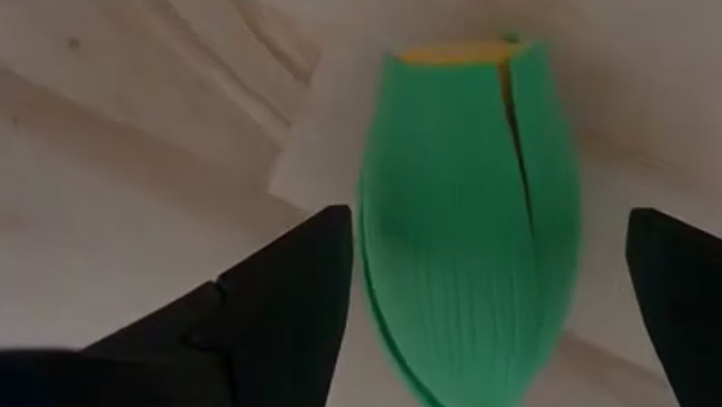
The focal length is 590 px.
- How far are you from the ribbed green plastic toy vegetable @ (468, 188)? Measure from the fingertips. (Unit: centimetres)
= 1.2
